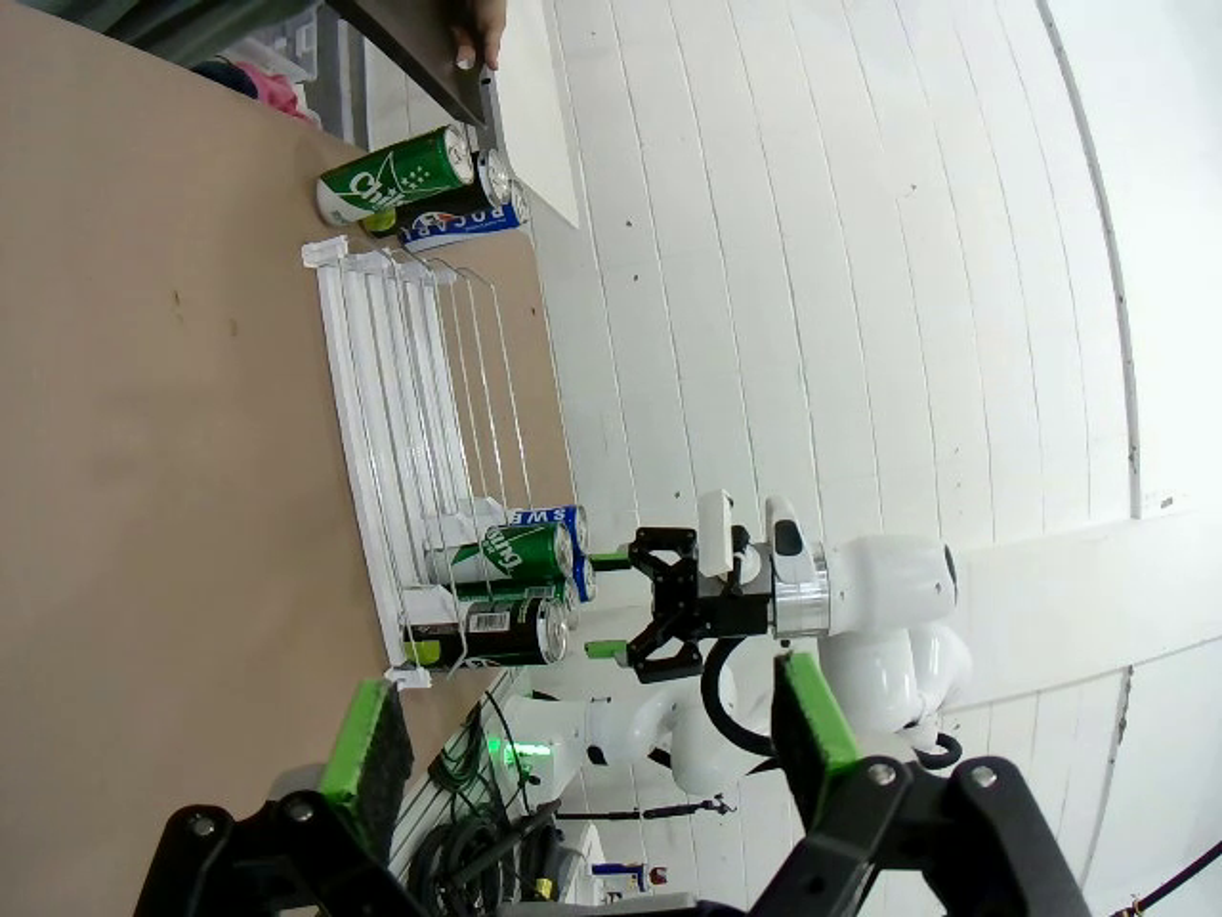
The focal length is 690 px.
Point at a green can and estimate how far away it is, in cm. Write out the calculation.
Position in the image: (510, 553)
Edge pixels: (426, 557), (571, 551)
Span in pixels = √((571 - 426)² + (557 - 551)²) = 145 px
Physical span ≈ 14.0 cm
Distance = focal length × physical span / span in pixels = 690 × 14.0 / 145 = 66.6 cm
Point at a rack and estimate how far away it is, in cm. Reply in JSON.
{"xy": [422, 377], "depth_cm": 68.5}
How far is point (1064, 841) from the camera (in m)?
2.006
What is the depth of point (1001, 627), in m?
1.928
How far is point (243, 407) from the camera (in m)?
0.420
